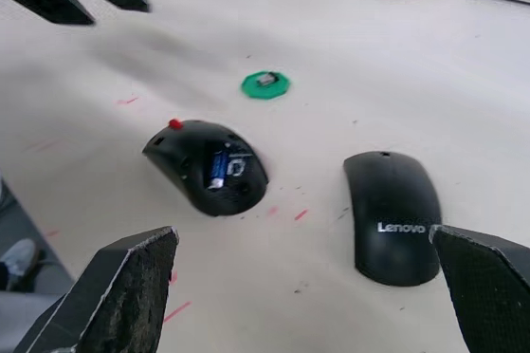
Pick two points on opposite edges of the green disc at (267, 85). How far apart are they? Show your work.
True size ≈ 4.7 cm
Edge pixels: (242, 85), (289, 85)
Size in pixels = 289 − 242 = 47 px
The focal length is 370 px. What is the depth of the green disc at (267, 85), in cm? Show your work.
Depth = focal length × true size ÷ size in pixels = 370 × 4.7 ÷ 47 = 37.0 cm
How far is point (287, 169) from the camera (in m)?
0.291
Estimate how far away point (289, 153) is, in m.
0.304
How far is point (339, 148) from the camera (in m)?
0.303
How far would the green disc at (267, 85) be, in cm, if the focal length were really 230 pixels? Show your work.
Depth = focal length × true size ÷ size in pixels = 230 × 4.7 ÷ 47 = 23.0 cm
